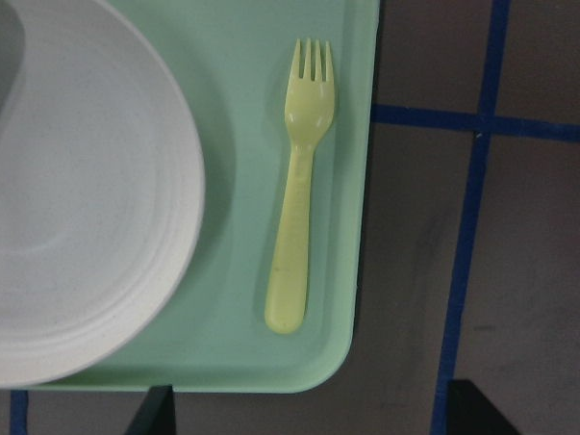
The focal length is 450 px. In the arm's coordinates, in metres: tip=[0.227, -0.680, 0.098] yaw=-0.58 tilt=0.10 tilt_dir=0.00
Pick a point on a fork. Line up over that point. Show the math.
Fork: at (309, 100)
Where the gripper would land: (284, 332)
Offset right in the image ≈ 0.015 m
Offset up in the image ≈ 0.122 m
Image right, in the arm's axes = (cos(yaw), sin(yaw)) = (cos(-0.58), sin(-0.58)) = (0.836, -0.548)
Image up, in the arm's axes = (-sin(yaw), cos(yaw)) = (0.548, 0.836)
Move = offset right · image right + offset up · image up = 0.015 · (0.836, -0.548) + 0.122 · (0.548, 0.836) = (0.079, 0.094) m
Target = tip + move = (0.227, -0.680) + (0.079, 0.094) = (0.306, -0.586) m
Distance to move = √(0.079² + 0.094²) = 0.123 m
Already lined up (within 0.02 m)? 0.123 ≥ 0.02, so no
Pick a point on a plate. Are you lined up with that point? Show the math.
Plate: at (93, 207)
Where the gripper would land: (284, 332)
Offset right in the image ≈ -0.098 m
Offset up in the image ≈ 0.070 m
Image right, in the arm's axes = (cos(yaw), sin(yaw)) = (cos(-0.58), sin(-0.58)) = (0.836, -0.548)
Image up, in the arm's axes = (-sin(yaw), cos(yaw)) = (0.548, 0.836)
Move = offset right · image right + offset up · image up = -0.098 · (0.836, -0.548) + 0.070 · (0.548, 0.836) = (-0.044, 0.112) m
Target = tip + move = (0.227, -0.680) + (-0.044, 0.112) = (0.183, -0.568) m
Distance to move = √((-0.044)² + 0.112²) = 0.120 m
Lined up (within 0.02 m)? 0.120 ≥ 0.02, so no
